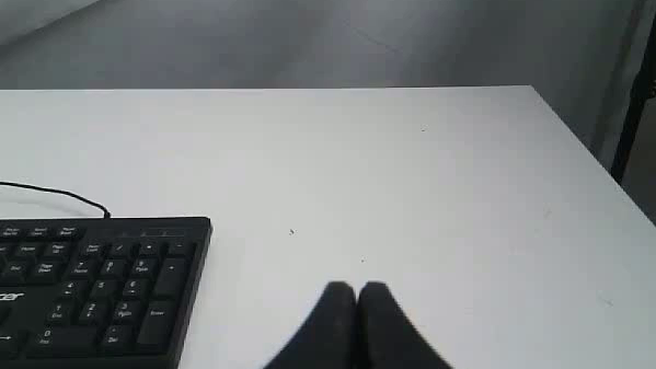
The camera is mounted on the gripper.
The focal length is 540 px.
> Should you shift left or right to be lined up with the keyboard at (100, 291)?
Left, I think.
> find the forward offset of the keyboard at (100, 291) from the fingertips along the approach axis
Looks like 0.199 metres.
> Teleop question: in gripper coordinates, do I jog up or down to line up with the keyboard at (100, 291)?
You'd move down.
